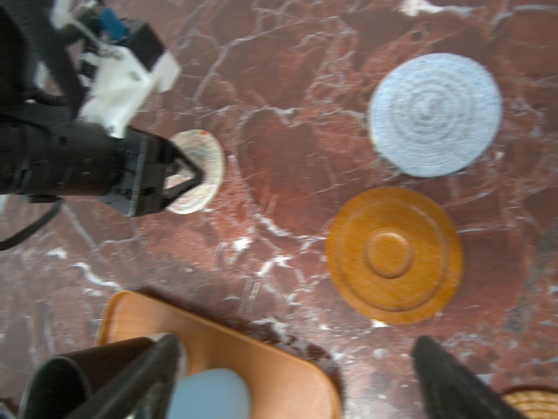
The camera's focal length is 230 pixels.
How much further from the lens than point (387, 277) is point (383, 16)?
Depth difference is 4.4 centimetres.
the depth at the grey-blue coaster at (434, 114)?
About 20.5 centimetres from the camera.
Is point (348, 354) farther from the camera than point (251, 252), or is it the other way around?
point (251, 252)
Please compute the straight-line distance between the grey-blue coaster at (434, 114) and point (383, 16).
Straight line: 12.1 centimetres.
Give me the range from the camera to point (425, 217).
19.2 centimetres.
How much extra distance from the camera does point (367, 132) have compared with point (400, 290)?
by 4.0 centimetres
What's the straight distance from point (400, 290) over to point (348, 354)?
Around 7.2 centimetres.
